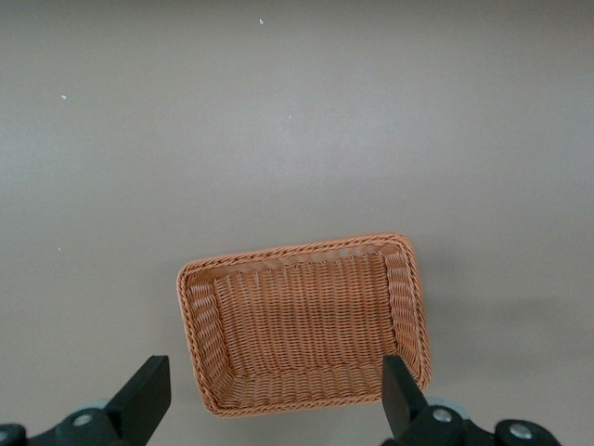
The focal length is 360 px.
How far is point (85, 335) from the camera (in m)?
0.60
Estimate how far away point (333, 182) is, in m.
0.55
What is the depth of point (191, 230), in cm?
57.3
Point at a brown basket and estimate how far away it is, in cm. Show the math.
Location: (293, 325)
Opposite edges: (188, 343), (423, 310)
Apparent size = sqrt((423 - 188)^2 + (343 - 310)^2) = 237 px
Real size ≈ 34.1 cm
Distance = focal length * real size / apparent size = 360 * 34.1 / 237 = 51.8 cm
